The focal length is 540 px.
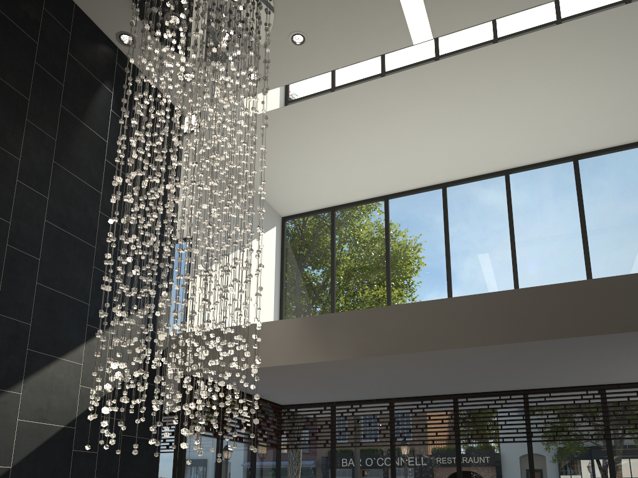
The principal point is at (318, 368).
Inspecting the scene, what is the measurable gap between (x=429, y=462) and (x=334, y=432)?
1.39 m

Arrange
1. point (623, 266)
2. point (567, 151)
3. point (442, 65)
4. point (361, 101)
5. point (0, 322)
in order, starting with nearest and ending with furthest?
point (0, 322) → point (442, 65) → point (361, 101) → point (623, 266) → point (567, 151)

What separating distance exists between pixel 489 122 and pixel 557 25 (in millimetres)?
1404

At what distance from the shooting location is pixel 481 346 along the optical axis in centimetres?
481

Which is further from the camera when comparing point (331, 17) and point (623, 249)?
point (623, 249)

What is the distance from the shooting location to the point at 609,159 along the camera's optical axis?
7001 millimetres

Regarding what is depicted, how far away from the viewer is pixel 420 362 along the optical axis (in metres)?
5.40

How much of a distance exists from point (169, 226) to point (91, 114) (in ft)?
7.11

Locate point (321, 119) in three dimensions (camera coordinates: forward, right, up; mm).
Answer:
(6518, 34, 3021)

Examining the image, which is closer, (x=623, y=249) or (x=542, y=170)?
(x=623, y=249)

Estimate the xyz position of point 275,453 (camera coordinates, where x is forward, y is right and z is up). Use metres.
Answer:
(7.90, -0.65, -1.26)

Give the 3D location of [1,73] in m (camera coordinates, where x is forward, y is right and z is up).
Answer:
(4.21, -2.49, 2.31)

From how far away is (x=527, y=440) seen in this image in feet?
21.8

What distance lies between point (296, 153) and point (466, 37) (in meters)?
2.58

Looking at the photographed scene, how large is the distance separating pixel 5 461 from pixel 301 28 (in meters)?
4.73

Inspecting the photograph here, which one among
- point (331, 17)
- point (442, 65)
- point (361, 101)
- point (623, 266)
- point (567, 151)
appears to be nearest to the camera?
point (331, 17)

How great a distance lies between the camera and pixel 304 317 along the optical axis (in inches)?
220

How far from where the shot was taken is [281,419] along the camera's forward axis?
7.95 meters

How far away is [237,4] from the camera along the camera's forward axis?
15.1ft

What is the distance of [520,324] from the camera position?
472cm

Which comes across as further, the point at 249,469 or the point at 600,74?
the point at 249,469

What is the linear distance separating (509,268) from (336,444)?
11.0ft

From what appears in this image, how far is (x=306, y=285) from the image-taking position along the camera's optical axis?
27.5ft
